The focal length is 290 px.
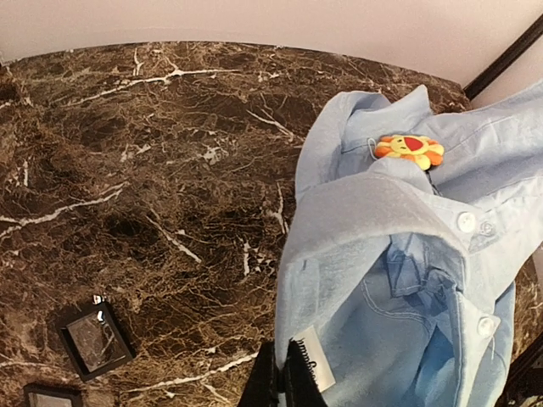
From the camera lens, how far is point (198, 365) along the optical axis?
27.7 centimetres

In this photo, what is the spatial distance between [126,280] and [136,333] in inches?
2.39

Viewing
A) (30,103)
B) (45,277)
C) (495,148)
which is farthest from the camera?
(30,103)

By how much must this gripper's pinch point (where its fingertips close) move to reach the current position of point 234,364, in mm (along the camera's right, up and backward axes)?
(-39, -126, -195)

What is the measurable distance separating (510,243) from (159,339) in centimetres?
35.1

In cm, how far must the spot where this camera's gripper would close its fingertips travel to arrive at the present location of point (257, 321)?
23.5

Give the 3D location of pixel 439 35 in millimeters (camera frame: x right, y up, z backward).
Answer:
(390, 376, -504)

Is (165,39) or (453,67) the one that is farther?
(453,67)

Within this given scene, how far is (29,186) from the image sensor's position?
0.962 ft

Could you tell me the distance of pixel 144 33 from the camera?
41.6 centimetres

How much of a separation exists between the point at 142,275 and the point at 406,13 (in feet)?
2.098

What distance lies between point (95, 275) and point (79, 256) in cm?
3.1

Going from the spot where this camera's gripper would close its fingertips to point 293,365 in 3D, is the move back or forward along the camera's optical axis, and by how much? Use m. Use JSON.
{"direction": "back", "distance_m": 0.018}

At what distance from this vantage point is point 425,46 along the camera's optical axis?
0.538 metres

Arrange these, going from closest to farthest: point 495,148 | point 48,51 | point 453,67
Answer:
point 495,148 < point 48,51 < point 453,67

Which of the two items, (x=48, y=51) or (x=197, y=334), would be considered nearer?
(x=197, y=334)

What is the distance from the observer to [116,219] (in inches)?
12.36

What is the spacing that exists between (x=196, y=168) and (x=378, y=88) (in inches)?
15.83

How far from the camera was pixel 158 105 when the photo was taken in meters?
0.385

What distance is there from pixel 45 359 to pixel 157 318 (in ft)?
0.499

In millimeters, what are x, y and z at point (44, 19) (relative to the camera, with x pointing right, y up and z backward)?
(-371, 304, -316)

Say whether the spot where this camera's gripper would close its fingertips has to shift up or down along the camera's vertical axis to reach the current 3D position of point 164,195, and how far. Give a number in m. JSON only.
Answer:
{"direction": "up", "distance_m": 0.061}

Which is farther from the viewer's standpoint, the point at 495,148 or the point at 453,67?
the point at 453,67

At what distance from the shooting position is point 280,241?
0.357 metres

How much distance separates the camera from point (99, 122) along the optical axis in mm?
352

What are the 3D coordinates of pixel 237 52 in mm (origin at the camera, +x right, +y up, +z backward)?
(-53, 263, -466)

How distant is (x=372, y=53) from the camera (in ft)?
1.812
